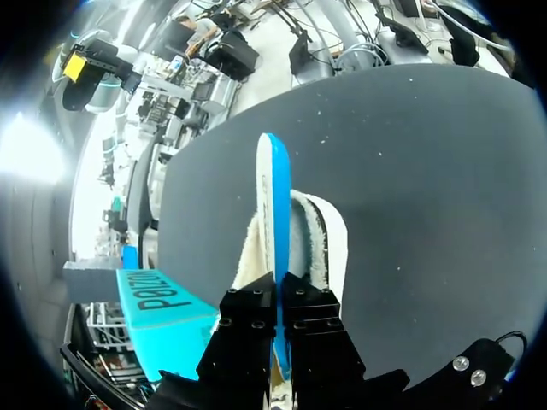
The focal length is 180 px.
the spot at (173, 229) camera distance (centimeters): 41
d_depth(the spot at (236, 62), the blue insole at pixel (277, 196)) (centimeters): 134
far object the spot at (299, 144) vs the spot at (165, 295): spot at (165, 295)
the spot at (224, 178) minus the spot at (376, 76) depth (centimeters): 14
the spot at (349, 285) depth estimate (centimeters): 15
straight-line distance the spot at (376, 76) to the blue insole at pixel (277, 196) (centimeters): 20
